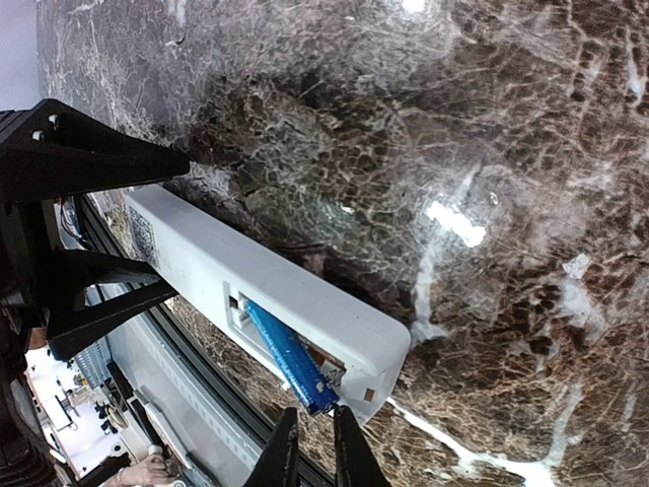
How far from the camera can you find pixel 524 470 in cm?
8.3

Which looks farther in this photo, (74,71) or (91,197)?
(91,197)

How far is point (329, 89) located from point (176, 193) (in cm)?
10.4

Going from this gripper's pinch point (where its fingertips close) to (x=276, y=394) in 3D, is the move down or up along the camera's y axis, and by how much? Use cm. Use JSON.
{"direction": "down", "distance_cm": 2.6}

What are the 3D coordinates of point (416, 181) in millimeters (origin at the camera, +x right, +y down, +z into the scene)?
(24, -15, 79)

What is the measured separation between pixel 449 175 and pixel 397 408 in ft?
0.28

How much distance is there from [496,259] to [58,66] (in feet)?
1.38

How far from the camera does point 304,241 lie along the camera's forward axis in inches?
4.41

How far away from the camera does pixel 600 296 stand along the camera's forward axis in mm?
57

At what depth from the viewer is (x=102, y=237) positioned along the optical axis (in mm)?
311

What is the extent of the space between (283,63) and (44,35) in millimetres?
456

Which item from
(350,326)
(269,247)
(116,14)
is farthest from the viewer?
(116,14)

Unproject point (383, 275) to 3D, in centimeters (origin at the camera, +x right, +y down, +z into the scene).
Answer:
(1.9, 0.9, 9.6)

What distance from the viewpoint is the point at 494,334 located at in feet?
0.26

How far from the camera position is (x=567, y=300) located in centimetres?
6.3

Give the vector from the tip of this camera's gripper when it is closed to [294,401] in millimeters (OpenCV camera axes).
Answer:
(-10, 25, 65)

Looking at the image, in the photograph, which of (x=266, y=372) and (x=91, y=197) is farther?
(x=91, y=197)

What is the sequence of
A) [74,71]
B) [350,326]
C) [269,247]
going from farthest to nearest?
[74,71] → [269,247] → [350,326]

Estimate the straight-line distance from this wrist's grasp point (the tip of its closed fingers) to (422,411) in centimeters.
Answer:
3.8

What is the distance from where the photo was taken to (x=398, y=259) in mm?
91

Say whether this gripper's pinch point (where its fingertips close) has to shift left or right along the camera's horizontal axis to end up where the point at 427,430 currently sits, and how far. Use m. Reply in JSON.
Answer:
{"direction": "right", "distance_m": 0.039}

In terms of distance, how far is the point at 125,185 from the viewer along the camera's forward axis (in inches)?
4.53

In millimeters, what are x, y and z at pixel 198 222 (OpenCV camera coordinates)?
(-45, -8, 130)

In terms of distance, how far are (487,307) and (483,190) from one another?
29 millimetres

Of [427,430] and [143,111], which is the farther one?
[143,111]

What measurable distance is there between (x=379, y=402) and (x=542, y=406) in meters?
0.05

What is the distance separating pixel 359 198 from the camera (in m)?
0.09
